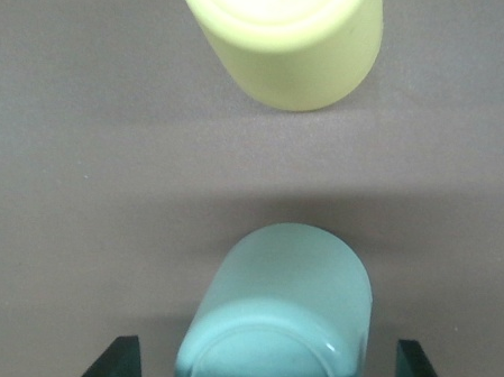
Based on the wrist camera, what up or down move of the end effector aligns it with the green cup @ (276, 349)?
2.0 cm up
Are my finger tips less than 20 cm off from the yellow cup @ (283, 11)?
Yes
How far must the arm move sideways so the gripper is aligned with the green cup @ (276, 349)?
0.3 cm to the right
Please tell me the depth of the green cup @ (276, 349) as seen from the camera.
12.2 cm
